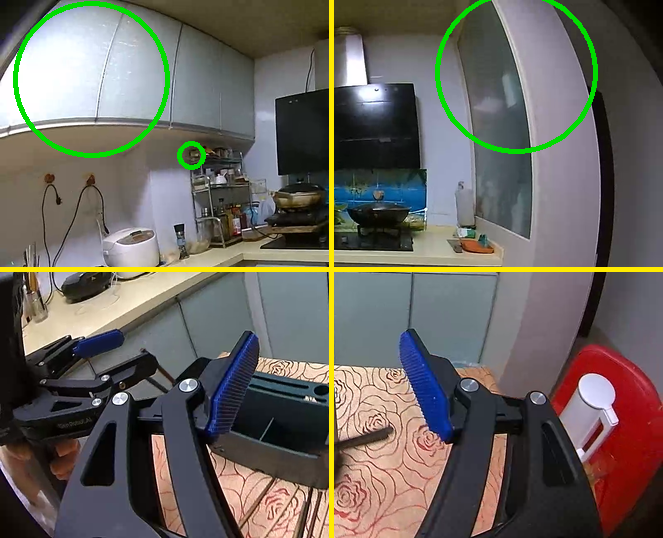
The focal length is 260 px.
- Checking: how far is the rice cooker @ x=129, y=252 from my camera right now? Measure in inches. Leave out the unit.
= 33.4
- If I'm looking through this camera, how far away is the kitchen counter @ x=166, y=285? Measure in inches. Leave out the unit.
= 31.9
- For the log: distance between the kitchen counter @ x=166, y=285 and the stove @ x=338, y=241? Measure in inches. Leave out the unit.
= 32.3
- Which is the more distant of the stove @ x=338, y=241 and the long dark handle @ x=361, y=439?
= stove
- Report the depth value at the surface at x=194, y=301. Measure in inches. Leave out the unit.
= 36.0
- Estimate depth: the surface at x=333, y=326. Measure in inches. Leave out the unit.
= 47.4
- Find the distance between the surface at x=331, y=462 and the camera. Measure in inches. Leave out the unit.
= 10.5
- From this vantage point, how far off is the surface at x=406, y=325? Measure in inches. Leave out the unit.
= 43.1
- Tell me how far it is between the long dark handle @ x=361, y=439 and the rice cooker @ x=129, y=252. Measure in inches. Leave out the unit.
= 44.6
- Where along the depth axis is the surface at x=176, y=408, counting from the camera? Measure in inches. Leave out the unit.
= 2.4
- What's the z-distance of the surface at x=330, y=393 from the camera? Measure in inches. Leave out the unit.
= 10.5
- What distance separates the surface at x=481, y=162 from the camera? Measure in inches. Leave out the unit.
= 43.9
